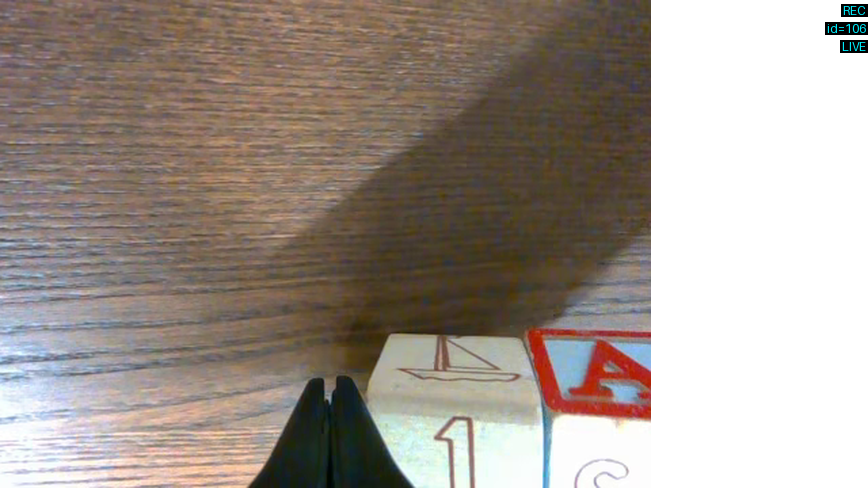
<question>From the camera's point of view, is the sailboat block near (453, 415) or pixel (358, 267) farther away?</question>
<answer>Pixel (358, 267), it's more distant.</answer>
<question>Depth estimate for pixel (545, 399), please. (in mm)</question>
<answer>Roughly 79 millimetres from the viewpoint.</answer>
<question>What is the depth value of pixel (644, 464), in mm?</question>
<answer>About 74 millimetres from the camera.</answer>
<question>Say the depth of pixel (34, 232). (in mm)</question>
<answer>Pixel (34, 232) sits about 93 millimetres away.</answer>
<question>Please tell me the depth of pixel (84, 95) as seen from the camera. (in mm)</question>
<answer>Estimated at 90 millimetres.</answer>
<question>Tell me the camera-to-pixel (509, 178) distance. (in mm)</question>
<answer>Approximately 107 millimetres.</answer>
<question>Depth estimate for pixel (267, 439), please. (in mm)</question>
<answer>It's roughly 110 millimetres from the lens.</answer>
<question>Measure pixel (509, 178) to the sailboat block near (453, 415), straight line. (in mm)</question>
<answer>Roughly 59 millimetres.</answer>
